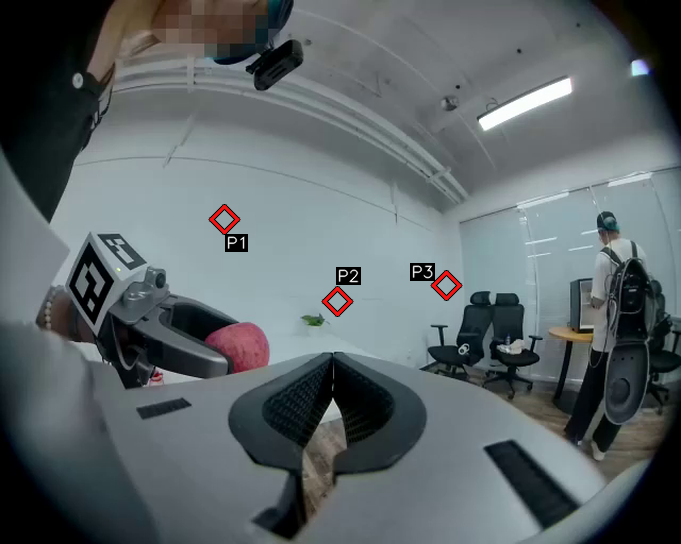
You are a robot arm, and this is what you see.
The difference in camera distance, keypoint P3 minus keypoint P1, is one hundred thirty-four centimetres.
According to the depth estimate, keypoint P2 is one hundred thirty-eight centimetres from the camera.
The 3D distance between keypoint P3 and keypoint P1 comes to two hundred ninety-six centimetres.
